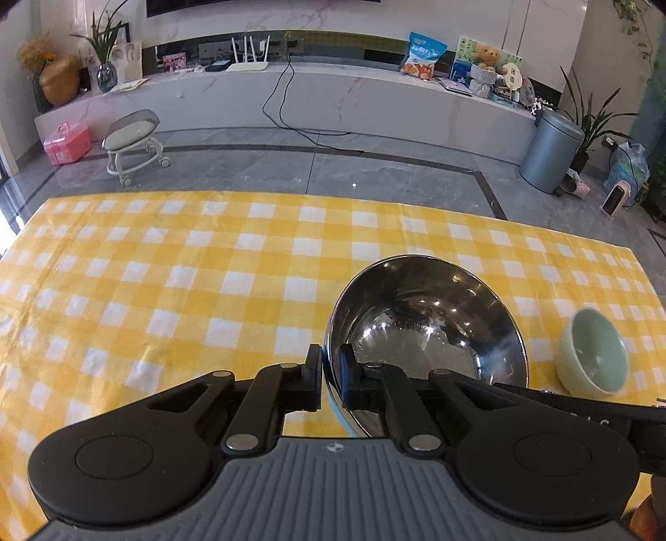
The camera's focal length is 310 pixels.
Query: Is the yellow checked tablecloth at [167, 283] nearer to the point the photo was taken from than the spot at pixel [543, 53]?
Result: yep
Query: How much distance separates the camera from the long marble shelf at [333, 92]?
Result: roughly 1197 millimeters
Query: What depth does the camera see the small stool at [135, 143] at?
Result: roughly 941 millimeters
